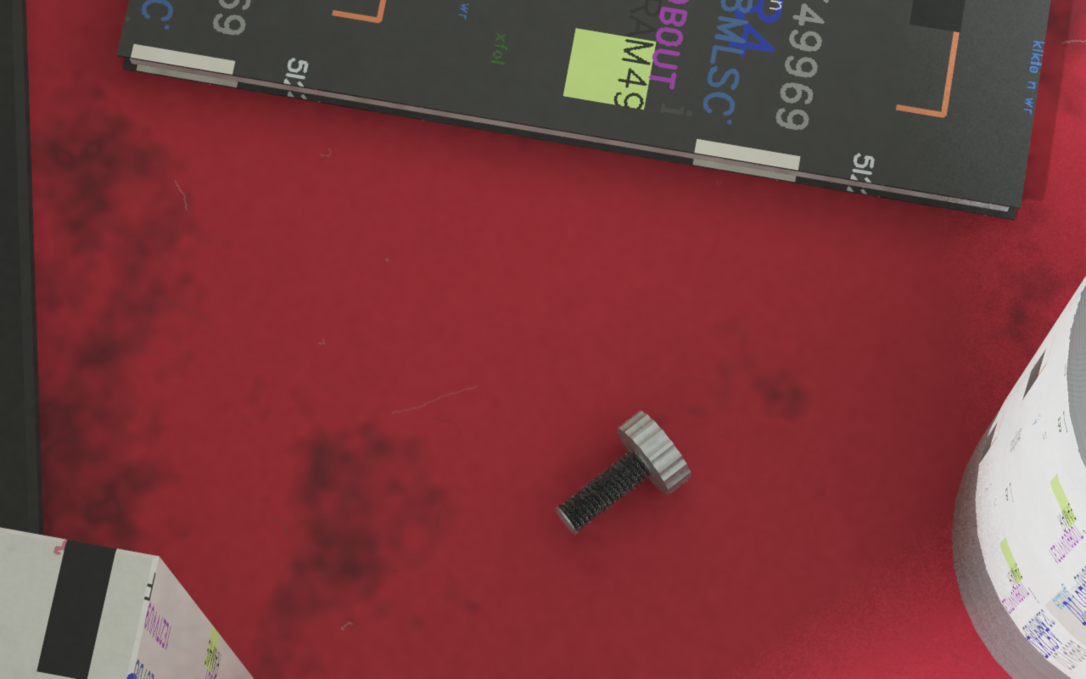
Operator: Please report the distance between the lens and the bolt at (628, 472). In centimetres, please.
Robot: It's roughly 65.0 cm from the lens.
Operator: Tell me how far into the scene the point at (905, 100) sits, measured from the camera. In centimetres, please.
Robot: The depth is 67.4 cm.
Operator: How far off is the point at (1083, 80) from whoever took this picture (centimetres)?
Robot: The camera is 68.6 cm from the point at (1083, 80).
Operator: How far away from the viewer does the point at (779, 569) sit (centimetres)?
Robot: Somewhere near 65.7 cm.
